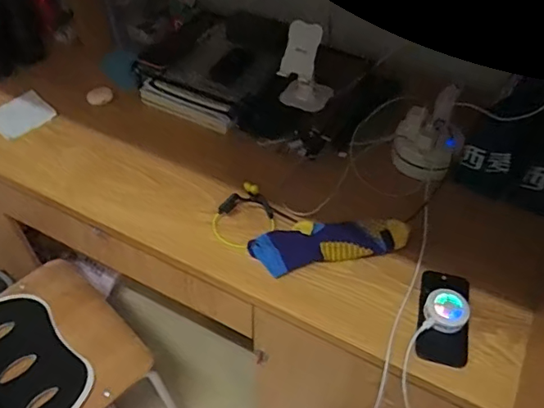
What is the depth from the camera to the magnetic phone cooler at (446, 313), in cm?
72.7
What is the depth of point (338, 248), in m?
0.787
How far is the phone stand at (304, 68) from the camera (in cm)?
91.0
